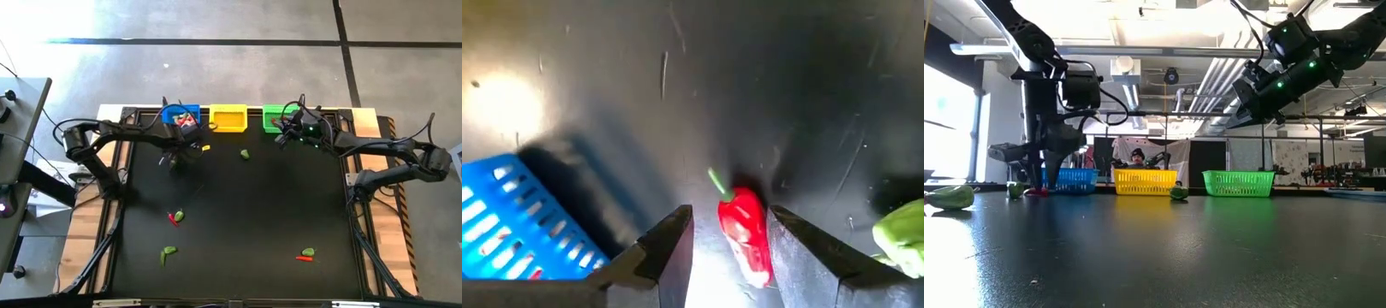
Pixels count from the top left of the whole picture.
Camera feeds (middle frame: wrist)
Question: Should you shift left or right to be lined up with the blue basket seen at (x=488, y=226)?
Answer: left

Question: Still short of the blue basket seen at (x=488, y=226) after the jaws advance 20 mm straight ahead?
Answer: Nope

